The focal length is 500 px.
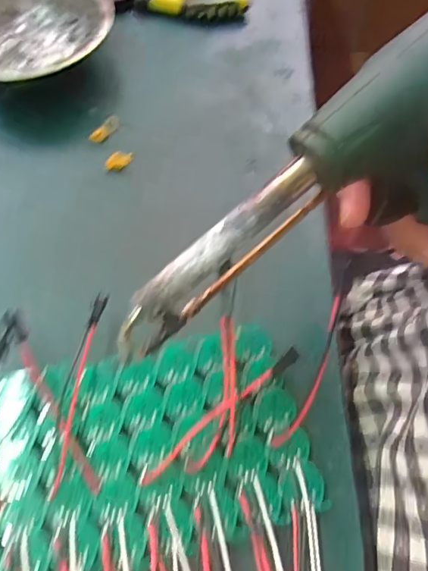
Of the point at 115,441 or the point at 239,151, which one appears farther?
the point at 239,151

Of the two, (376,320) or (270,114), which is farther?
(270,114)

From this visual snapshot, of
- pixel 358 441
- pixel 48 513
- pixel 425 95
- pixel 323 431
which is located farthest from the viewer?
pixel 358 441

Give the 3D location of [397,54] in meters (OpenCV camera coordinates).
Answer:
(0.067, -0.084, 0.179)

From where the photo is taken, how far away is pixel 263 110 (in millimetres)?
374

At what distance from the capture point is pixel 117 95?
14.48 inches

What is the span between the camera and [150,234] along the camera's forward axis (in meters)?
0.36

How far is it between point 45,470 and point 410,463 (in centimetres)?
17.5

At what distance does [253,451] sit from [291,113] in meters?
0.24

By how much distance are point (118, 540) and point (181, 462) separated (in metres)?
0.04

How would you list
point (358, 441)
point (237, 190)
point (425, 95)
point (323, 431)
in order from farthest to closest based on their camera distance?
point (237, 190) → point (358, 441) → point (323, 431) → point (425, 95)

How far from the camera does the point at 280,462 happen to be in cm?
26.1

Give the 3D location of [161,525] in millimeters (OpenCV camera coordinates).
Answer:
(-25, 111, 247)

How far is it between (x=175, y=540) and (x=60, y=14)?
379 millimetres

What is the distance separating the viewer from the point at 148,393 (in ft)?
0.89

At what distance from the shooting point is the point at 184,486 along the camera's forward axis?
25.5 centimetres

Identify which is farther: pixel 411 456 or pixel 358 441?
pixel 358 441

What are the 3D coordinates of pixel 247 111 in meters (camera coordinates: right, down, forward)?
(0.025, -0.133, 0.373)

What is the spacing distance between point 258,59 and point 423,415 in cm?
28.5

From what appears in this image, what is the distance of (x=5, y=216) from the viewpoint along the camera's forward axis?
1.113 ft

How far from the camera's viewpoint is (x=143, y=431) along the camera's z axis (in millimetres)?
264

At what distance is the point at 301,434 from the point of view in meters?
0.27

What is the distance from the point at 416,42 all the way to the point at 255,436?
7.69 inches
